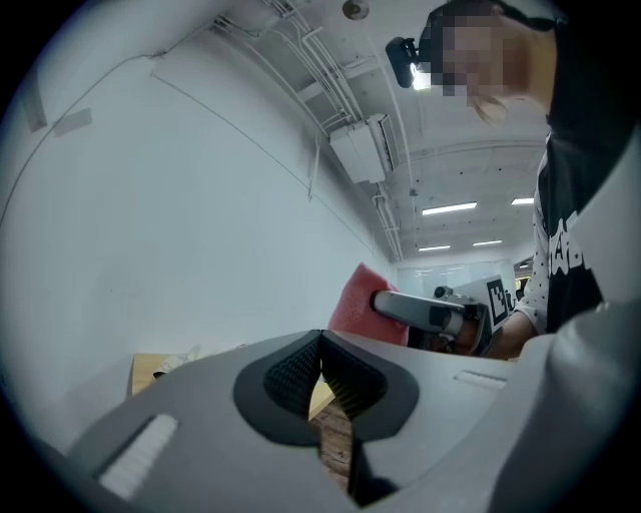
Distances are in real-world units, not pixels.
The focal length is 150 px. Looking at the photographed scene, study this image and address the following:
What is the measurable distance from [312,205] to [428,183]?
2930mm

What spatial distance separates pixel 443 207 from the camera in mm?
2465

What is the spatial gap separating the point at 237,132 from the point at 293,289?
1234mm

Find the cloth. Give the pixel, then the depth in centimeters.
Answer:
[354,302], 15.3 centimeters

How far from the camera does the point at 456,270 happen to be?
450.6cm

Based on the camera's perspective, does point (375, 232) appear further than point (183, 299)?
Yes

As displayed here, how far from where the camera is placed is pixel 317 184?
1.64 metres

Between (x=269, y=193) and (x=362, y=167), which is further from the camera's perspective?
(x=362, y=167)

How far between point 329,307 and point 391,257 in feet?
15.22

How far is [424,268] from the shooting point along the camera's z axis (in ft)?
17.17

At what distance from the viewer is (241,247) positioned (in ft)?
2.73

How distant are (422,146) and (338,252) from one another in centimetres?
233.4

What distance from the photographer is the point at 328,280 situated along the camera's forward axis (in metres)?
1.61

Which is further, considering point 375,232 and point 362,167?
point 375,232

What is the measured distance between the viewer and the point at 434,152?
195.7 centimetres

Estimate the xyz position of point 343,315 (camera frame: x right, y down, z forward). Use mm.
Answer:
(25, 63, 153)

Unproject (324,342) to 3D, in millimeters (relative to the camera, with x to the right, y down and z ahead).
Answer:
(3, 62, 100)

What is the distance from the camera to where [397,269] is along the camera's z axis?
5845 mm
